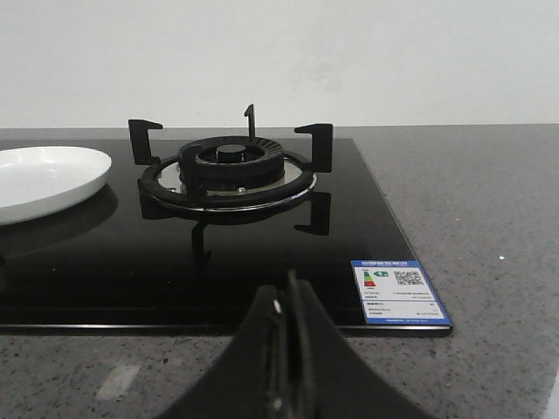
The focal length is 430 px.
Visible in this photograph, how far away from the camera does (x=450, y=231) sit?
359mm

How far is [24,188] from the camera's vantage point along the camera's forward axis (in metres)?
0.439

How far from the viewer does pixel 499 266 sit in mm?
310

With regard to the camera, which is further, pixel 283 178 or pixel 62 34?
pixel 62 34

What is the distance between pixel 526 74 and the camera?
0.682m

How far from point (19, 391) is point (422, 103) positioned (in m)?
0.662

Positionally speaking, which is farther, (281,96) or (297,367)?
(281,96)

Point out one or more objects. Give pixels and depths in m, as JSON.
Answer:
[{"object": "blue energy label", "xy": [399, 291], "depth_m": 0.268}]

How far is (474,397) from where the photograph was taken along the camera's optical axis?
0.203 metres

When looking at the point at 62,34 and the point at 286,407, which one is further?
the point at 62,34

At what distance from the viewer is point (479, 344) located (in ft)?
0.772

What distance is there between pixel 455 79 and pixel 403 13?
0.135m

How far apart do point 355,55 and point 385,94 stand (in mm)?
80

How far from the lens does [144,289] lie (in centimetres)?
27.7

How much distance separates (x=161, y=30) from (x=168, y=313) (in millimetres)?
534

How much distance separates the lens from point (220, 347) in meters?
0.233

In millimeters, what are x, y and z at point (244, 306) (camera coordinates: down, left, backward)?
(64, 19, -258)

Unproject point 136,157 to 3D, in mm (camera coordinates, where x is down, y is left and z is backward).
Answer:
(-46, 155, -478)
